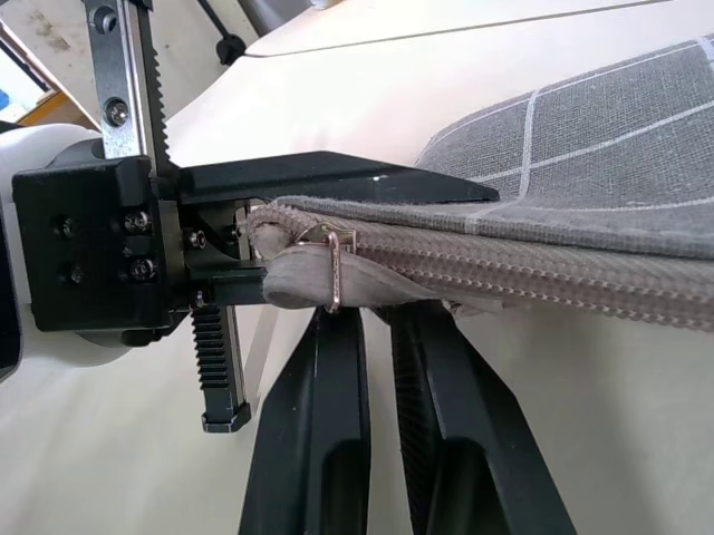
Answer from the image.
**Question:** Depth estimate for the zip at <534, 280>, please. [centimetres]
**Answer:** 6.4 centimetres

**Question:** how much further is the point at <596, 412> than the point at <499, 415> from the cam
[centimetres]
**Answer:** 4.3 centimetres

**Question:** Could you estimate how far the point at <649, 507> is from the camera in centimetres?
**Answer:** 8.8 centimetres

**Question:** What's the range from the camera to the point at <264, 210> in centimetres?
**Answer:** 8.3 centimetres

**Question:** I want to know how far the point at <86, 305> is from the camera. [centimetres]
**Answer:** 9.1 centimetres

**Question:** Tell me the distance between the camera and the point at <152, 261>. [centimetres]
**Answer:** 9.0 centimetres

